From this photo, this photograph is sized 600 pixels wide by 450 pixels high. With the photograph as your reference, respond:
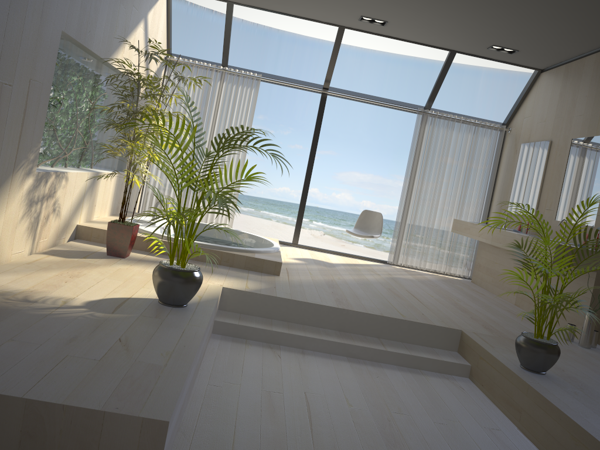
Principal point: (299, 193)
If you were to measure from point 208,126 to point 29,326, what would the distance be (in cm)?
448

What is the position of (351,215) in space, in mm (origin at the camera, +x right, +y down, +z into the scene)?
(1710, 707, 17103)

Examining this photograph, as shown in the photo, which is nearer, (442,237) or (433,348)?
(433,348)

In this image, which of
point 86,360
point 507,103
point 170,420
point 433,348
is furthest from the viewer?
point 507,103

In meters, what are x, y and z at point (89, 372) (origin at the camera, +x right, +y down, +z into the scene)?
(-0.80, 0.69, 1.98)

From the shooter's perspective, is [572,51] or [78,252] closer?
[78,252]

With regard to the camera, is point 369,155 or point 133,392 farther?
point 369,155

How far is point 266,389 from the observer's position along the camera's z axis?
110 inches

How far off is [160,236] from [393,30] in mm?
3463

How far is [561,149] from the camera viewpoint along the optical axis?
5533mm

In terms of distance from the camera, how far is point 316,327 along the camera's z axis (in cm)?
386

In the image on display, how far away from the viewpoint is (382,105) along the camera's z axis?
22.4 feet

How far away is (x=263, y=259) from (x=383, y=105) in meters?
3.15

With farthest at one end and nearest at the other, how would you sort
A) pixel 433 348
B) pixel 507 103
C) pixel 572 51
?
pixel 507 103 → pixel 572 51 → pixel 433 348

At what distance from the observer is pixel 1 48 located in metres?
2.80

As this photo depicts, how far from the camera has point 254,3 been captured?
5925mm

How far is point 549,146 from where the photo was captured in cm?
576

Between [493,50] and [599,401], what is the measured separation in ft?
13.7

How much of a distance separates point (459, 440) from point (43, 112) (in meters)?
3.19

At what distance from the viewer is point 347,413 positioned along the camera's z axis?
8.86 ft

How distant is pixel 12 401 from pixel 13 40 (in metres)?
2.07

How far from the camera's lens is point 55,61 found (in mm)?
3481

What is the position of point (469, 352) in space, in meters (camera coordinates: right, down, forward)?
(1.22, 1.14, 3.74)
